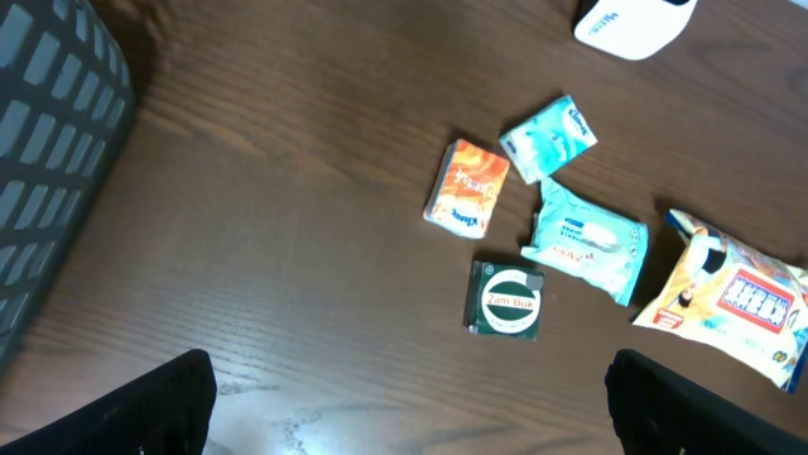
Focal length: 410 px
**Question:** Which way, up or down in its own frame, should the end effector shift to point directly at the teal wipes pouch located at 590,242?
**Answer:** You'd move down.

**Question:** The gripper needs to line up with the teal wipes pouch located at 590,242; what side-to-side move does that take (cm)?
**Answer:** About 16.5 centimetres right, I think.

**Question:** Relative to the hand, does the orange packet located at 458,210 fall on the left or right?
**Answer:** Hmm, right.

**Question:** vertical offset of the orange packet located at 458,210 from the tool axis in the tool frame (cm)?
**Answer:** Shift 6.8 centimetres down.

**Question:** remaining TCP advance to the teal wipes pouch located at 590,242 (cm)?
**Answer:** 25.7 centimetres forward.

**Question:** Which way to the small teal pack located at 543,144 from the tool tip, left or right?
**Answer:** Should be right.

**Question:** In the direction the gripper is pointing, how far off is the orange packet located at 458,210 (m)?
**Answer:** Around 0.250 metres forward.

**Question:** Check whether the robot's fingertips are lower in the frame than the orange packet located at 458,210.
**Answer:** Yes.

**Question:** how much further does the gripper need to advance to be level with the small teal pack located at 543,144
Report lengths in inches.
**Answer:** About 11.5 inches, forward only.

